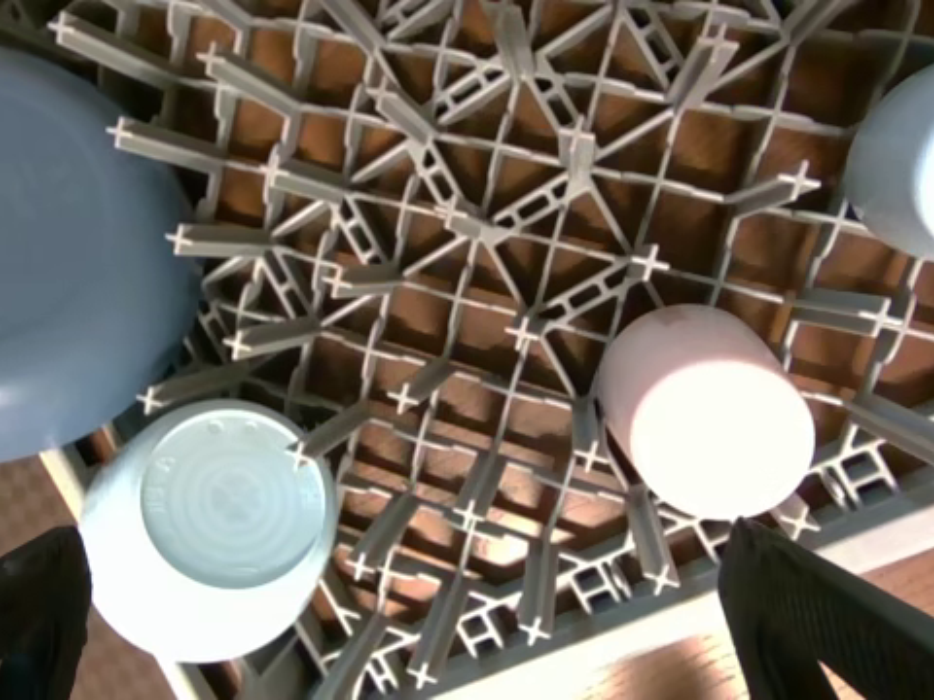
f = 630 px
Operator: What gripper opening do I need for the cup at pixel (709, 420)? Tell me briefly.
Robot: A gripper closing on the cup at pixel (709, 420) needs an opening of about 5.8 cm.
